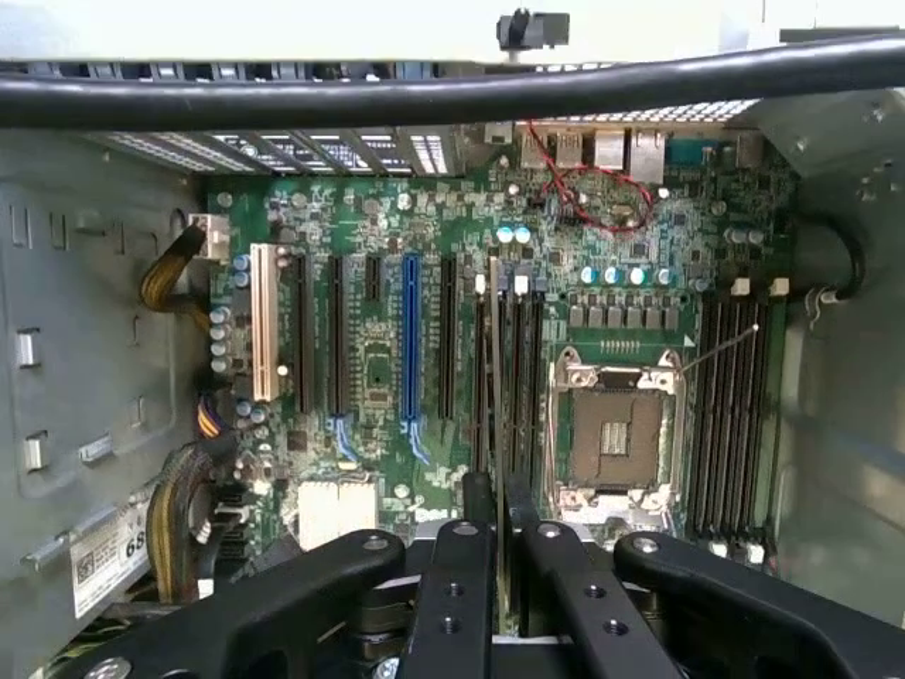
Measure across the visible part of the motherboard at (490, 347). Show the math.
True span ≈ 32.0 cm
Edge pixels: (211, 361), (783, 334)
Span in pixels = sqrt((783 - 211)^2 + (361 - 334)^2) = 573 px
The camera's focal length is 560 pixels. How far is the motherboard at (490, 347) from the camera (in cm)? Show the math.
Depth = focal length * true span / span in pixels = 560 * 32.0 / 573 = 31.3 cm
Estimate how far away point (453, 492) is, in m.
0.324
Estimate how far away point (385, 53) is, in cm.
15.3
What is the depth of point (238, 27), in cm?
15.3
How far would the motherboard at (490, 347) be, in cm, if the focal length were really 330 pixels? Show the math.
Depth = focal length * true span / span in pixels = 330 * 32.0 / 573 = 18.4 cm
